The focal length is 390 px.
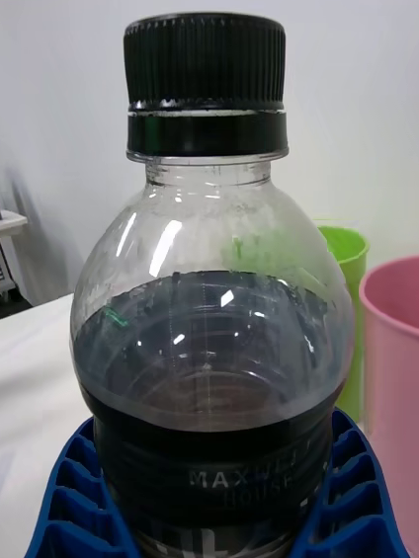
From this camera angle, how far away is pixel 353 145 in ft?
1.654

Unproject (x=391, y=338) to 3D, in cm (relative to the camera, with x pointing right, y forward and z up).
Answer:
(12.1, 25.6, -4.0)

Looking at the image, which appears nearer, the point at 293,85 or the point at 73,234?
the point at 293,85

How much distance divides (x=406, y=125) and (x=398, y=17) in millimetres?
112

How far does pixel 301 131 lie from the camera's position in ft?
1.840

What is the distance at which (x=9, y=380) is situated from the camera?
66.2 centimetres

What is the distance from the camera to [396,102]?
17.50 inches

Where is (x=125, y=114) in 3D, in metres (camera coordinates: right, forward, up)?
(-0.205, 0.950, 0.402)

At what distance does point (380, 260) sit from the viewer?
52.5cm

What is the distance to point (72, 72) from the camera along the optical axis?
110.4 cm

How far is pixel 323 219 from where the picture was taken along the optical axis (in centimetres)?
57.6

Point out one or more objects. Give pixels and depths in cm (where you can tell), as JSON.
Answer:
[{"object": "bottle", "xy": [209, 344]}, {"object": "pink bin", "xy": [414, 393], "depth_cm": 25.4}]

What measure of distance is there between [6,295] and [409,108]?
3010 millimetres

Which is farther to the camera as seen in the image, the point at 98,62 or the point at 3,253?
the point at 3,253

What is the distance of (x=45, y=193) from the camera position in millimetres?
1689

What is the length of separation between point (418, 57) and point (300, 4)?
7.13 inches

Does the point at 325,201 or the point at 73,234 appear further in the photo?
the point at 73,234

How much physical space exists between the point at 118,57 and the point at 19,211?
1.617m
